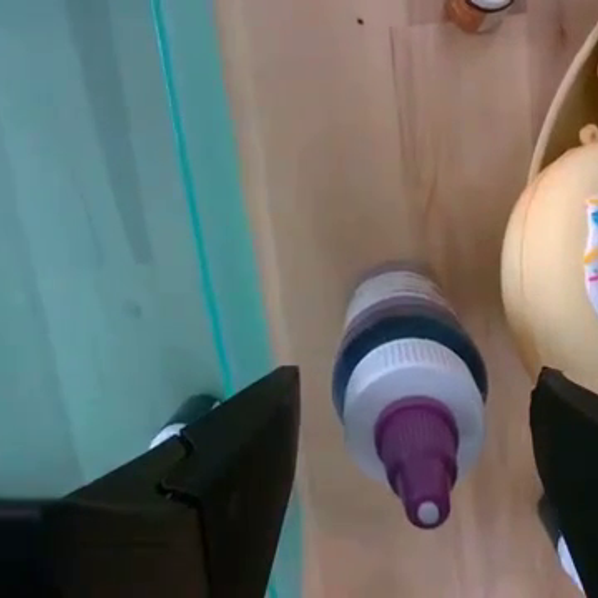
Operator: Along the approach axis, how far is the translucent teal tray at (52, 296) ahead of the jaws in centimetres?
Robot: 8.4 cm.
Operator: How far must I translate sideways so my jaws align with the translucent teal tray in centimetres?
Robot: 12.7 cm to the left.
